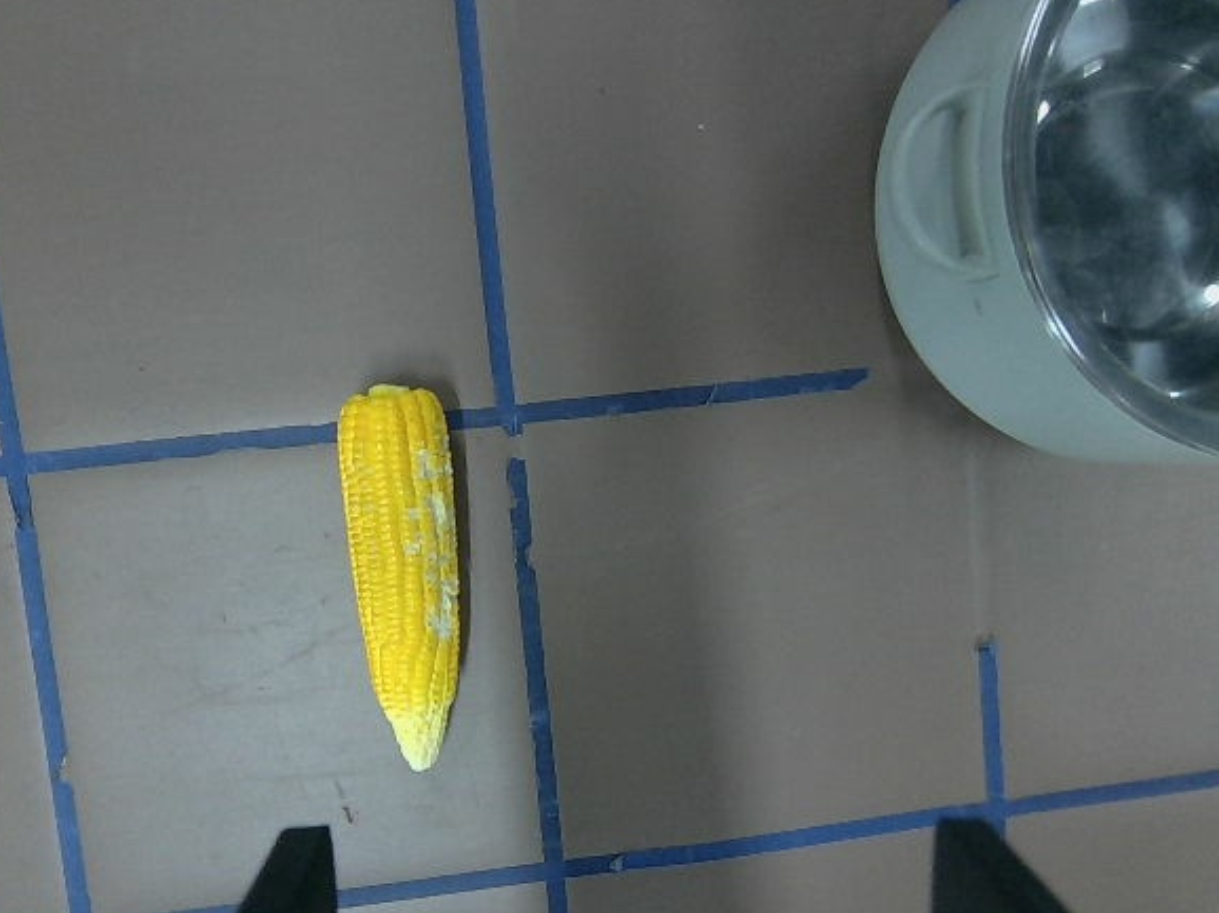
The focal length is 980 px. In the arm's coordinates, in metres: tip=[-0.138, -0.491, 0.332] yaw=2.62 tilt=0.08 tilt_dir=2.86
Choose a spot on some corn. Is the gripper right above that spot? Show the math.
Corn: at (391, 429)
Going straight down, the gripper lands at: (521, 549)
Error right in the picture ≈ -0.061 m
Error up in the picture ≈ 0.063 m
Picture right, in the arm's axes = (cos(yaw), sin(yaw)) = (cos(2.62), sin(2.62)) = (-0.867, 0.498)
Picture up, in the arm's axes = (-sin(yaw), cos(yaw)) = (-0.498, -0.867)
Move = error right × picture right + error up × picture up = -0.061 × (-0.867, 0.498) + 0.063 × (-0.498, -0.867) = (0.022, -0.085) m
Goal = tip + move = (-0.138, -0.491) + (0.022, -0.085) = (-0.116, -0.576) m
Distance to move = √(0.022² + (-0.085)²) = 0.088 m
Lined up (within 0.02 m)? 0.088 ≥ 0.02, so no
